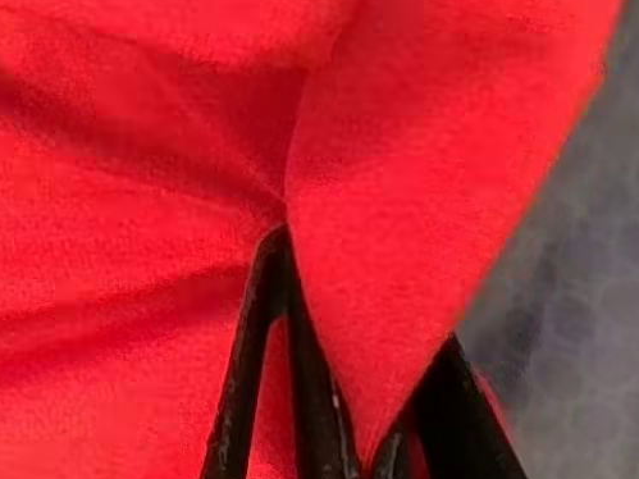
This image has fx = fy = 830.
The depth of the spot at pixel (366, 454) is 88 mm.
The camera is separated from the spot at pixel (3, 419) by 122 mm.
As the crow flies, the spot at pixel (520, 260) to the spot at pixel (155, 200) is 51 mm.
Seen from the camera, the spot at pixel (567, 438) lies at a depth of 122 mm.
